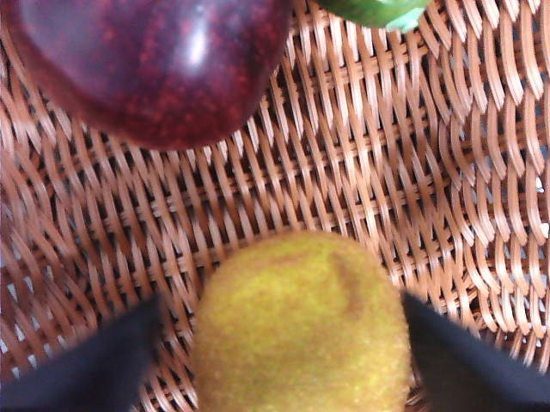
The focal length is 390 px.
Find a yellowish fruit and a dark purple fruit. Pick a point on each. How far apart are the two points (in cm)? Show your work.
Yellowish fruit: pixel (301, 330), depth ≈ 8.8 cm
Dark purple fruit: pixel (150, 64), depth ≈ 7.1 cm
Difference across the image ≈ 6.1 cm
Depth difference = 8.8 - 7.1 = 1.7 cm
Total distance = √(difference across the image² + depth difference²) = √(6.1² + 1.7²) = 6.3 cm
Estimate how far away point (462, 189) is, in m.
0.133
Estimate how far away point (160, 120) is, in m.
0.079
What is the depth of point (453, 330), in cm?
9.3
